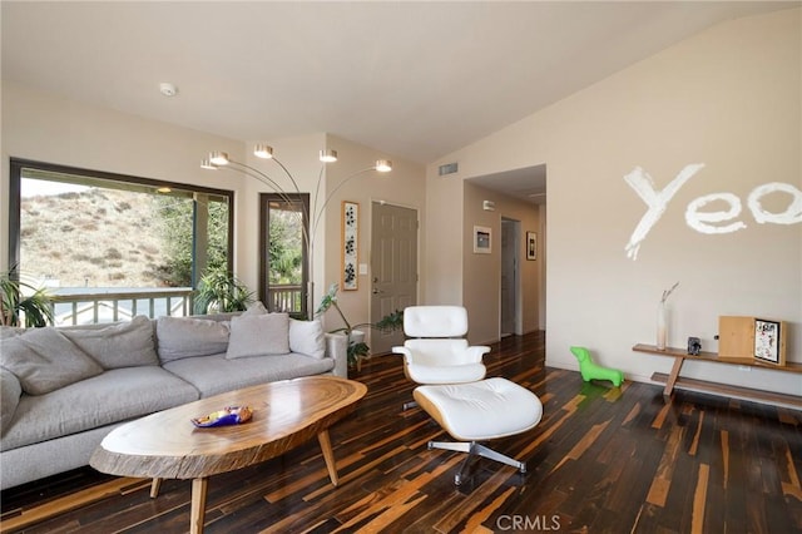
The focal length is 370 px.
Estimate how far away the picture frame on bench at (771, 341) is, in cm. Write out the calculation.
Endpoints: (769, 319), (769, 363)
True span ≈ 36.7 cm
Span in the image = 363 − 319 = 44 px
Depth = focal length × true span ÷ span in the image = 370 × 36.7 ÷ 44 = 308.6 cm
